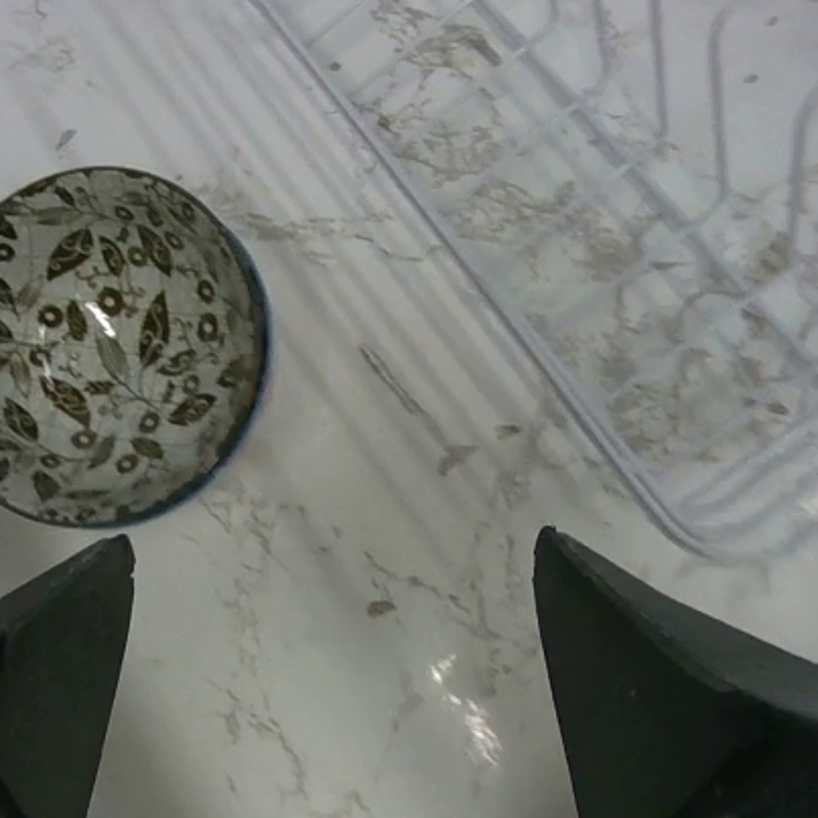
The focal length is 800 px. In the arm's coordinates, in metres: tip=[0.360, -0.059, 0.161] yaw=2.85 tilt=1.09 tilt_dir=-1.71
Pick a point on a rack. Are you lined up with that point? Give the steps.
Rack: at (701, 175)
Where the gripper would land, going straight down: (449, 575)
Offset right in the picture ≈ 0.097 m
Offset up in the picture ≈ 0.141 m
Picture right, in the arm's axes = (cos(yaw), sin(yaw)) = (cos(2.85), sin(2.85)) = (-0.958, 0.287)
Picture up, in the arm's axes = (-sin(yaw), cos(yaw)) = (-0.287, -0.958)
Move = offset right * picture right + offset up * picture up = 0.097 * (-0.958, 0.287) + 0.141 * (-0.287, -0.958) = (-0.133, -0.107) m
Target = tip + move = (0.360, -0.059) + (-0.133, -0.107) = (0.227, -0.166) m
Length of the move = sqrt((-0.133)^2 + (-0.107)^2) = 0.171 m
Lined up (within 0.02 m)? 0.171 >= 0.02, so no
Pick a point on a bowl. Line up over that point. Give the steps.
Bowl: at (96, 342)
Where the gripper would land, going straight down: (449, 575)
Offset right in the picture ≈ -0.127 m
Offset up in the picture ≈ 0.088 m
Picture right, in the arm's axes = (cos(yaw), sin(yaw)) = (cos(2.85), sin(2.85)) = (-0.958, 0.287)
Picture up, in the arm's axes = (-sin(yaw), cos(yaw)) = (-0.287, -0.958)
Move = offset right * picture right + offset up * picture up = -0.127 * (-0.958, 0.287) + 0.088 * (-0.287, -0.958) = (0.096, -0.121) m
Target = tip + move = (0.360, -0.059) + (0.096, -0.121) = (0.456, -0.180) m
Length of the move = sqrt(0.096^2 + (-0.121)^2) = 0.154 m
Lined up already (within 0.02 m)? 0.154 >= 0.02, so no
